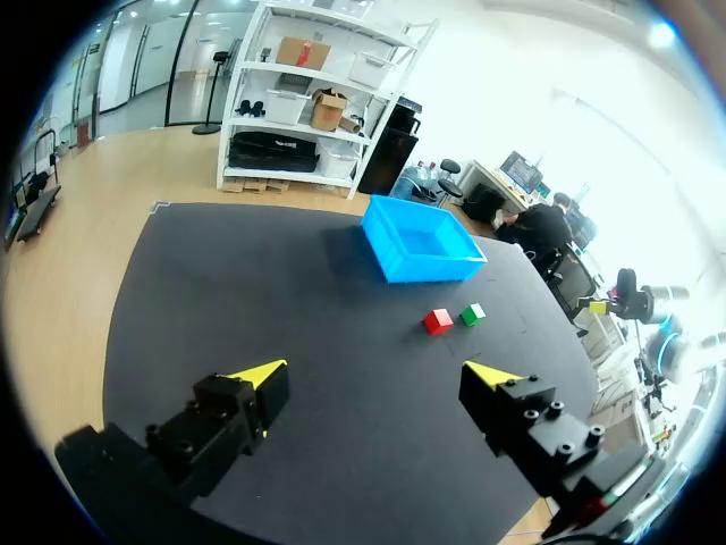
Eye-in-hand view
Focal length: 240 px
What's the depth to point (x=271, y=166)?
=> It's about 152.3 centimeters away.
What's the depth to point (x=525, y=139)?
=> It's about 233.2 centimeters away.
What's the depth to point (x=332, y=426)?
=> It's about 22.1 centimeters away.
